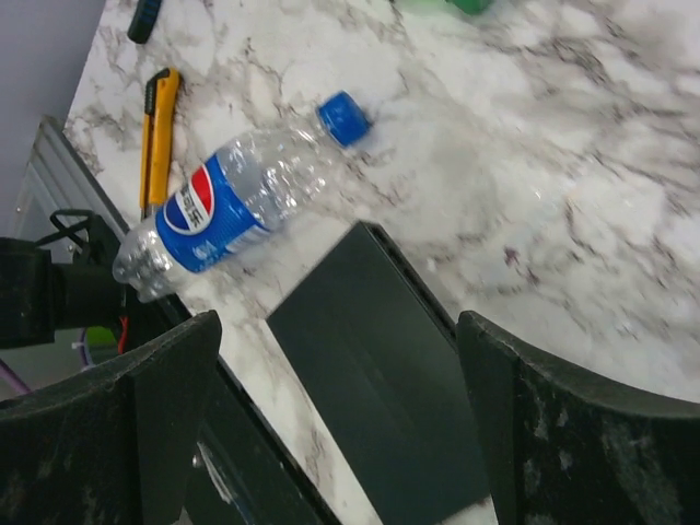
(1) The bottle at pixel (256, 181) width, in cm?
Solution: About 6.6 centimeters.
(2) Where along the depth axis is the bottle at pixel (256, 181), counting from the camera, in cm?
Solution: It's 28.3 centimeters away.
